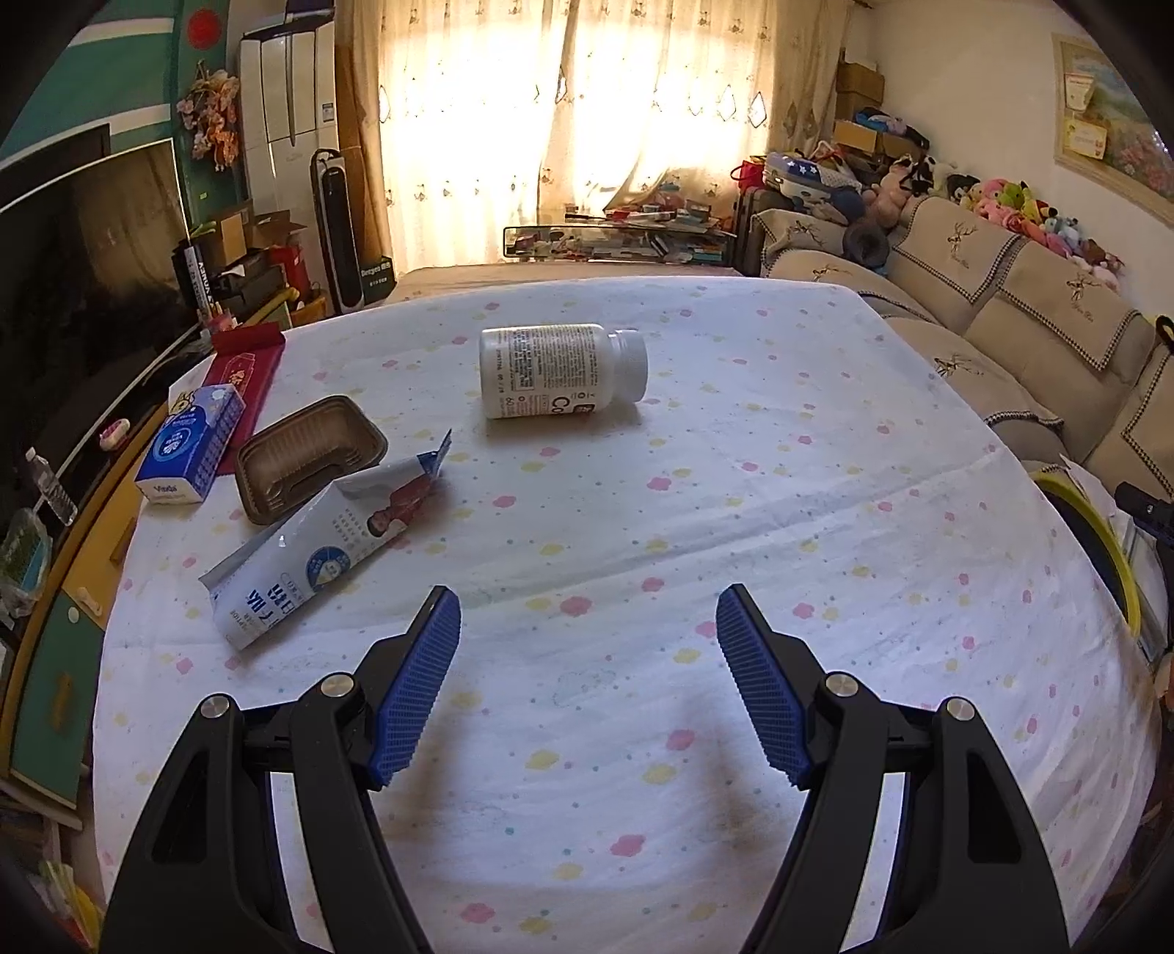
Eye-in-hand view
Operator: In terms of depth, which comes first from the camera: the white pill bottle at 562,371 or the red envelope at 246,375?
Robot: white pill bottle
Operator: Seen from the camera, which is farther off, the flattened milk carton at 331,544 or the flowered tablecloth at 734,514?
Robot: flowered tablecloth
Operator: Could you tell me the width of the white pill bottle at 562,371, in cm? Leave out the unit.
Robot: 4.5
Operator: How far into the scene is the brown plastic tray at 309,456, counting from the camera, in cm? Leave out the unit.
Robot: 20.1
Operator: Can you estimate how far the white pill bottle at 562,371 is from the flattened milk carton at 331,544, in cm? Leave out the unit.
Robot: 12.9
